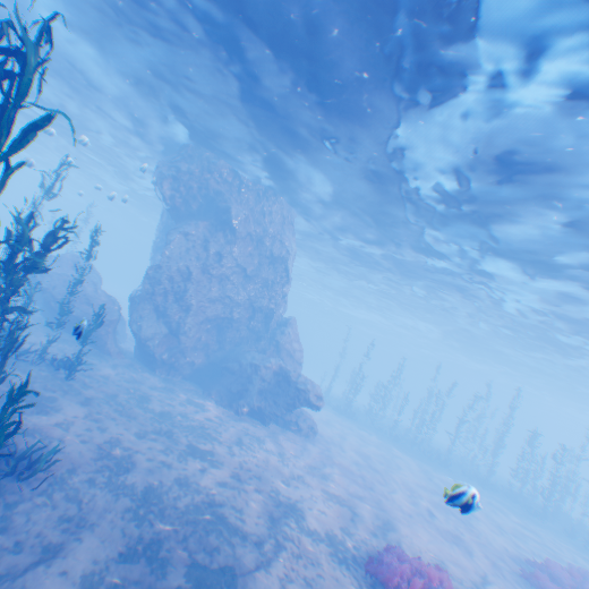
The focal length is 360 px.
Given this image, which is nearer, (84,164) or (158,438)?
(158,438)

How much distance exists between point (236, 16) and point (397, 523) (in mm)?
17931

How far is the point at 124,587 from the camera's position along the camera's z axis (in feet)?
20.5

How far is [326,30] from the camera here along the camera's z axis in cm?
992

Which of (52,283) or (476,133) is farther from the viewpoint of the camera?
(52,283)

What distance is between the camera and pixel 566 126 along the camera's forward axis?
1011 centimetres

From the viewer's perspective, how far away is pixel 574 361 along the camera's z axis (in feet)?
110

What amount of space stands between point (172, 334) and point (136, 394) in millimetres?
5158

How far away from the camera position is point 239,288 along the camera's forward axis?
21.8 m

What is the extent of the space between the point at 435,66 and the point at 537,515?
3284 centimetres

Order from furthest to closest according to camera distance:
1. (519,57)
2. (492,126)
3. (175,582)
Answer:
1. (492,126)
2. (519,57)
3. (175,582)

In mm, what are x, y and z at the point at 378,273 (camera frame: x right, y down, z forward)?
(7114, -1822, 31859)

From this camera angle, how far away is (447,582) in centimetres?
1022

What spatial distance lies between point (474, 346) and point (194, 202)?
38.7 m

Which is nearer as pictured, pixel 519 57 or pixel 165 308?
pixel 519 57

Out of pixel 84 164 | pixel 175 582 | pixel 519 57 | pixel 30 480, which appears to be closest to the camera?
pixel 175 582

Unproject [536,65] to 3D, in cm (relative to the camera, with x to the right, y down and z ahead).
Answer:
(556, -533, 877)

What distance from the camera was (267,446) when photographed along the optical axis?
15551 millimetres

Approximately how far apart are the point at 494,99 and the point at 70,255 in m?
22.7

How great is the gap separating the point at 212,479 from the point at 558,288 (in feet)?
64.6

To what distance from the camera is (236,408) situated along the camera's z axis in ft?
60.4

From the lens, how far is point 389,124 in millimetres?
12688

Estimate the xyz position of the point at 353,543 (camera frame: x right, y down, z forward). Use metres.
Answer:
(1.66, 7.17, 10.73)
